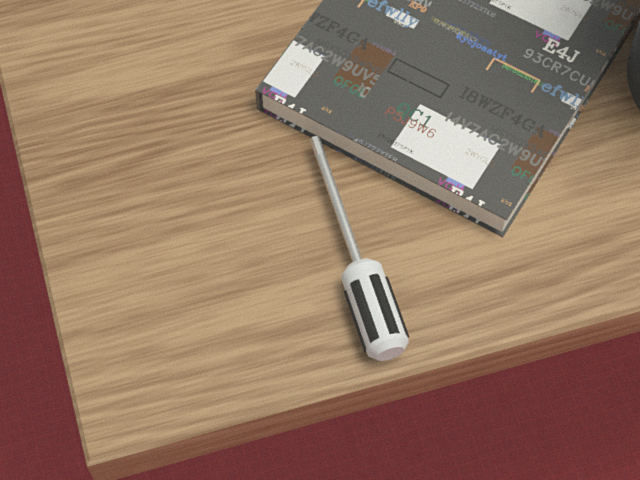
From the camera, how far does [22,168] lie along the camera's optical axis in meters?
0.66

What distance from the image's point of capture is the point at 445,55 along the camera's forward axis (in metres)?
0.67

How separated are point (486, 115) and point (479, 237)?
0.188 ft

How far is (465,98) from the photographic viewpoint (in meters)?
0.66

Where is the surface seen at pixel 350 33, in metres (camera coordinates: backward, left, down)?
(-0.673, -0.015, -0.099)

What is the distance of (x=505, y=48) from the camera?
668 mm

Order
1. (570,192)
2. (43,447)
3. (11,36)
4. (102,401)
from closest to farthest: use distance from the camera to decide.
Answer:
(102,401) → (570,192) → (11,36) → (43,447)

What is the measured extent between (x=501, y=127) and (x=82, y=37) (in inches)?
8.36

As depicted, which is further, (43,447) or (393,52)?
(43,447)

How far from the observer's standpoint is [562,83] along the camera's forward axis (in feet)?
2.16

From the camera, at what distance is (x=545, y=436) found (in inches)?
51.67

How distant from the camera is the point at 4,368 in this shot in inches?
53.16

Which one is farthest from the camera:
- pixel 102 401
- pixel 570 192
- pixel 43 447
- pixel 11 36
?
pixel 43 447

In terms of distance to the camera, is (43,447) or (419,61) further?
(43,447)

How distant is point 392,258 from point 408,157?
4.7cm

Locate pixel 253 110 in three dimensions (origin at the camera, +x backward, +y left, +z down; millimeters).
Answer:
(-675, 32, -62)

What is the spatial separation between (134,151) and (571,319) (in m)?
0.22

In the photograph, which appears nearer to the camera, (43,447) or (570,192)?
(570,192)

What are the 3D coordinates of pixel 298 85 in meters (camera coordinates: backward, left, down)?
(-0.660, 0.010, -0.073)

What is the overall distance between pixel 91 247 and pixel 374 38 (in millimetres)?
167

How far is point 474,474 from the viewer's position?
129.7 centimetres

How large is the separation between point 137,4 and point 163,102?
0.198 feet

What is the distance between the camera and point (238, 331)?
0.62 m
